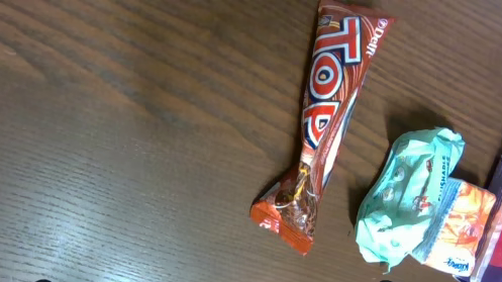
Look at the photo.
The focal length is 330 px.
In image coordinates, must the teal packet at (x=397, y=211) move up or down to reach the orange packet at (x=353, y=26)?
Up
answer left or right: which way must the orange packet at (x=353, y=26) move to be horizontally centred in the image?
Left
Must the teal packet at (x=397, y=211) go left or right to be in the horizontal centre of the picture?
Left
